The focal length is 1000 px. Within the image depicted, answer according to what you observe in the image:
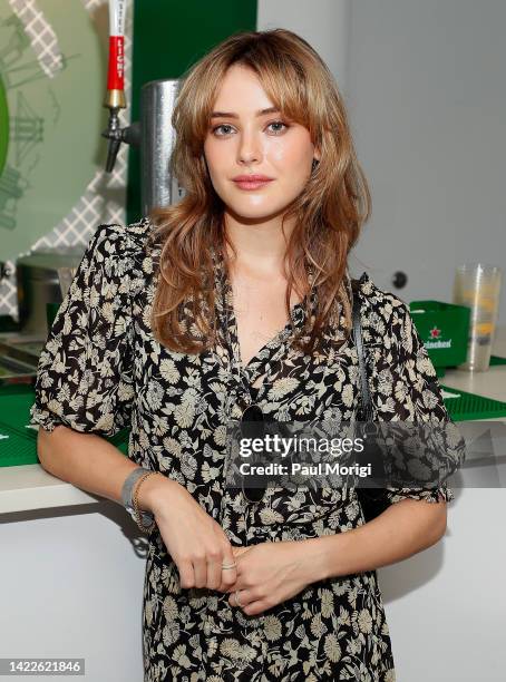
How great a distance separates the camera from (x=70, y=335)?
1.30m

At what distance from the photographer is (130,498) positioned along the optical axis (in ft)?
4.15

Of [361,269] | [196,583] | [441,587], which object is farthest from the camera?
[361,269]

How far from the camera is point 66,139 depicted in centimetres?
285

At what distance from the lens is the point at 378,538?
1.34 metres

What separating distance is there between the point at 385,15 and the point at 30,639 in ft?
9.51

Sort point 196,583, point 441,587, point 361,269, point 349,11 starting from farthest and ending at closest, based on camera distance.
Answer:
point 361,269
point 349,11
point 441,587
point 196,583

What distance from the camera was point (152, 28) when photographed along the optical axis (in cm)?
286

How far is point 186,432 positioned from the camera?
129 centimetres

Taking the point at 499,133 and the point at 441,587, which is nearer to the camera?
the point at 441,587

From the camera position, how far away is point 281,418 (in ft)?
4.25

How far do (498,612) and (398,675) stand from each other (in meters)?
0.22

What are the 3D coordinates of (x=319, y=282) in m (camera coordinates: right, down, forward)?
(0.09, -0.08, 1.38)

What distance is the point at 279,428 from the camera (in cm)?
131

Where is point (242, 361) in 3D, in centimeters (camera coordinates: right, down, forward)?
(-1, 3, 131)

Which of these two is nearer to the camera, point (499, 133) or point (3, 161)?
point (3, 161)

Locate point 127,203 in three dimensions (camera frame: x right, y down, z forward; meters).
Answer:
(-0.37, -0.40, 2.94)

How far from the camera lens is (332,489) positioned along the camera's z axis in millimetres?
1355

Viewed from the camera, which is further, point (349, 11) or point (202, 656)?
point (349, 11)

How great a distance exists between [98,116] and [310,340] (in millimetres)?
1758

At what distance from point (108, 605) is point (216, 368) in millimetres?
465

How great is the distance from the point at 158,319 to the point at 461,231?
2.93 m

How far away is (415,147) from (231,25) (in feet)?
3.91
